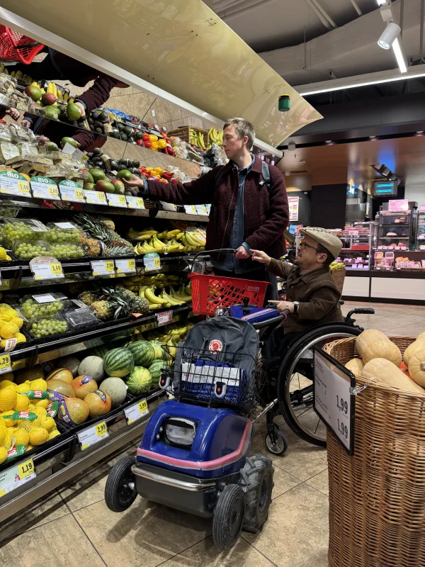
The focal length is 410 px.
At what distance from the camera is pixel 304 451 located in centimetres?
252

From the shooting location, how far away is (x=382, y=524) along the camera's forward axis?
46.6 inches

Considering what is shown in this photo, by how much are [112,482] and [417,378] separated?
1223 millimetres

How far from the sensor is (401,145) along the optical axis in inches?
465

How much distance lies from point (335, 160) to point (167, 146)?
451 inches

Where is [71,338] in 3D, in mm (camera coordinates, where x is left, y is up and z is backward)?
(793, -309, -2307)

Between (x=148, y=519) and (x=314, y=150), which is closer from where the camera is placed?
(x=148, y=519)

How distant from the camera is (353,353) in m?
1.58

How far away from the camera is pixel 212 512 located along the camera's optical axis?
61.2 inches

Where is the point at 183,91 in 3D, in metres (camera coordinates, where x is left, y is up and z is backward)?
(0.22, 1.45, -3.10)

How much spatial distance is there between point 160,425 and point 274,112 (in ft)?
11.2

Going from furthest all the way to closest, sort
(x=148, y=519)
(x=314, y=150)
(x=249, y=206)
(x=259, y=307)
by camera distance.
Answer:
(x=314, y=150) → (x=249, y=206) → (x=259, y=307) → (x=148, y=519)

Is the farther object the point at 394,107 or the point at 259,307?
the point at 394,107

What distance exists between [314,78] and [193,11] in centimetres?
871

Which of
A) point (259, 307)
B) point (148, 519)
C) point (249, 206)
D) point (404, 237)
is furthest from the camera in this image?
point (404, 237)

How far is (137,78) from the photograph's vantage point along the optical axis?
2.70m

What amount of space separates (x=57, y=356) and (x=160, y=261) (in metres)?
1.16

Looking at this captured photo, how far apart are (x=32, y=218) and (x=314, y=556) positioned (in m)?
2.29

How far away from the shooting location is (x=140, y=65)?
107 inches

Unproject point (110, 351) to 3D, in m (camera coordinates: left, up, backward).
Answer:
(0.65, -0.44, -2.62)

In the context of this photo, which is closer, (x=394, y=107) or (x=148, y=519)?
(x=148, y=519)

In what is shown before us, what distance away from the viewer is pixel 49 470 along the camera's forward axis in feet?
6.38

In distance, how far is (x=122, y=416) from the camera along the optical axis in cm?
238
